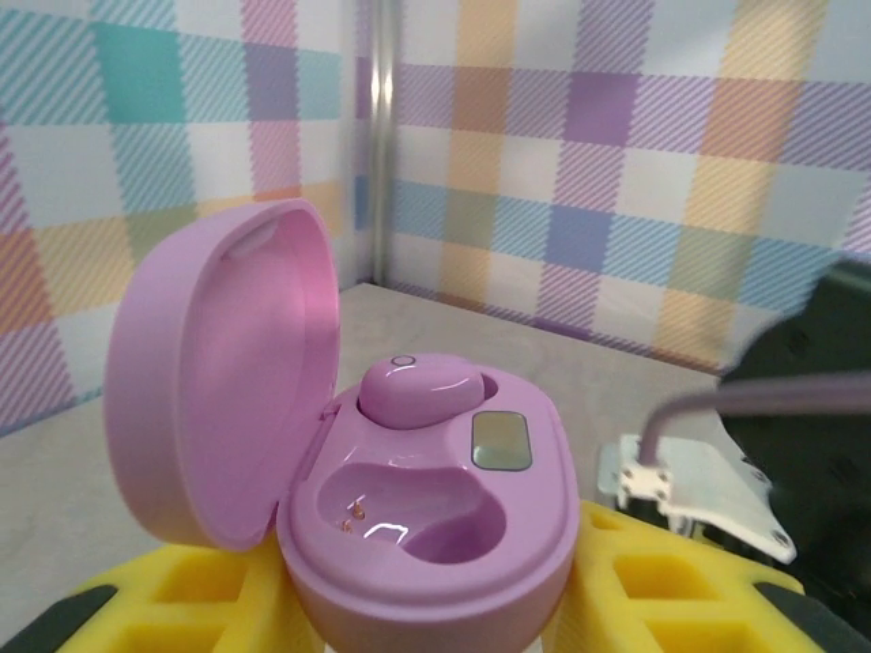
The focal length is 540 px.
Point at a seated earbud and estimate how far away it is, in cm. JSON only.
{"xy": [415, 388], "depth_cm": 8.4}
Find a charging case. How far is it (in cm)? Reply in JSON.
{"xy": [422, 517], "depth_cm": 7.1}
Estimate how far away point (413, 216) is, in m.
0.90
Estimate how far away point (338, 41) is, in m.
0.76
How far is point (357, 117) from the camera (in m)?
0.83
